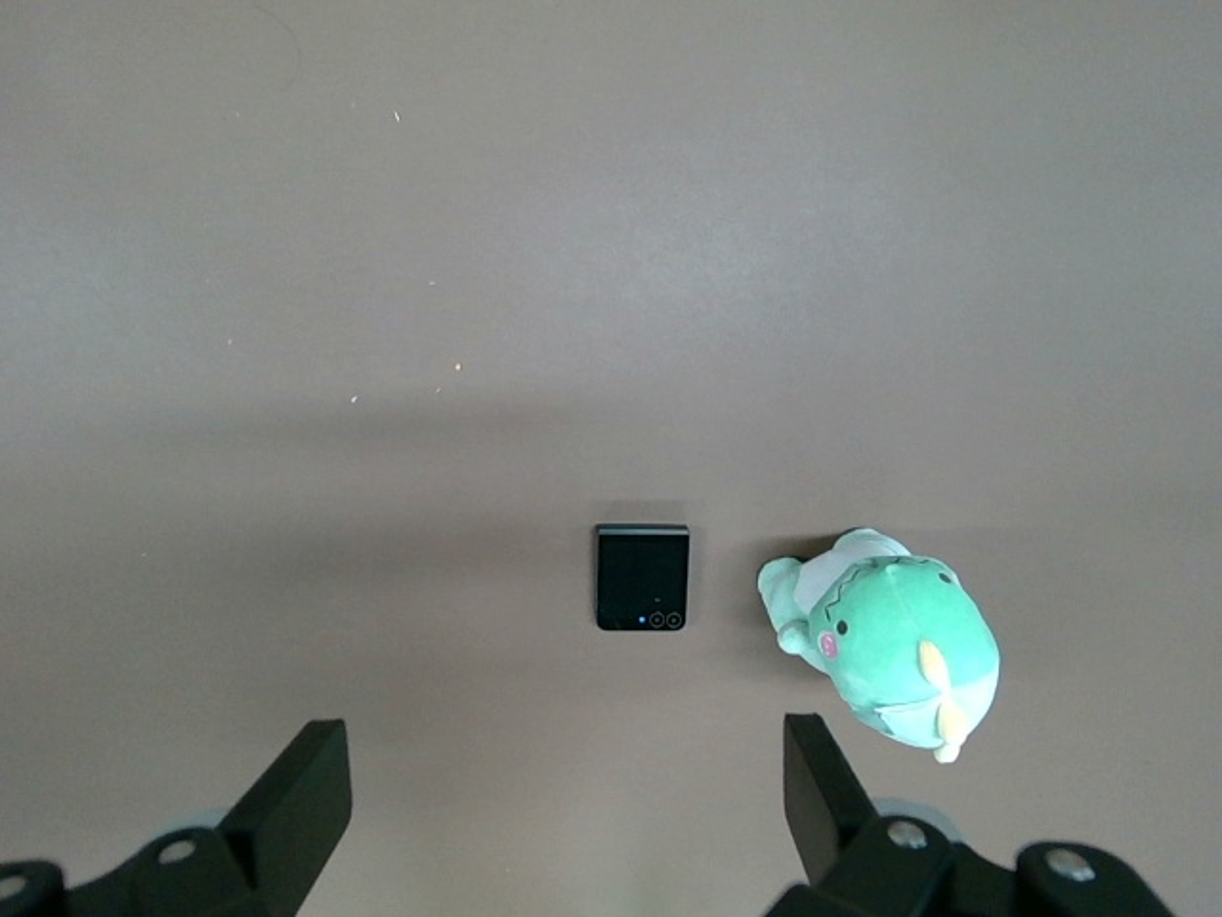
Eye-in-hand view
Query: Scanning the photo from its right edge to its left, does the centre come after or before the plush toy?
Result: after
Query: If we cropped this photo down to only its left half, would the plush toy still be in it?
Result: no
